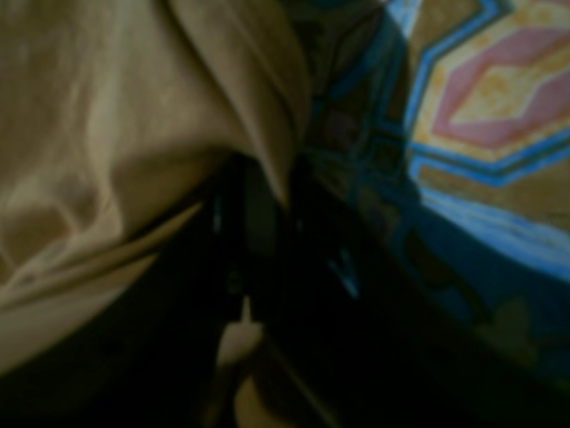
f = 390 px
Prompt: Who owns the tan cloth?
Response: Can't tell from the photo.

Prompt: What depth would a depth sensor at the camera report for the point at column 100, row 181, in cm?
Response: 12.9 cm

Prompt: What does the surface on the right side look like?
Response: It has a colorful pattern with angular outlines in blue, pink and tan.

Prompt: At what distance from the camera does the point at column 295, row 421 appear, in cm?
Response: 9.2 cm

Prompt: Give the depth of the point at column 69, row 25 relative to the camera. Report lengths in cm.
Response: 13.7 cm

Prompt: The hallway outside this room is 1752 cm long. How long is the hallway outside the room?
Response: The hallway is 1752 cm long.

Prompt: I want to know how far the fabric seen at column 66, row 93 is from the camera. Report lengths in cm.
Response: 13.9 cm

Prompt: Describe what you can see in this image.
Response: A blurry close-up shows folded, crumpled tan cloth filling much of the left side. On the right is a colorful patterned surface with blue, pink and yellowish shapes. The lower middle is very dark and hard to make out.

